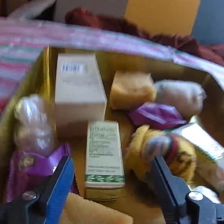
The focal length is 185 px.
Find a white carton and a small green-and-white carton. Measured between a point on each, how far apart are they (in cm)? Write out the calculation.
White carton: at (80, 93), depth ≈ 17.8 cm
Small green-and-white carton: at (105, 156), depth ≈ 15.2 cm
Difference across the image ≈ 6.1 cm
Depth difference = 17.8 − 15.2 = 2.6 cm
Straight-line distance = √(difference across the image² + depth difference²) = √(6.1² + 2.6²) = 6.6 cm
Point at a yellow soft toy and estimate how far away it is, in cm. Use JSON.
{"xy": [146, 150], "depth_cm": 14.7}
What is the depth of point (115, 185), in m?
0.13
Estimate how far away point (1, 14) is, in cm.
99.0
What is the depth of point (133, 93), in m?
0.23
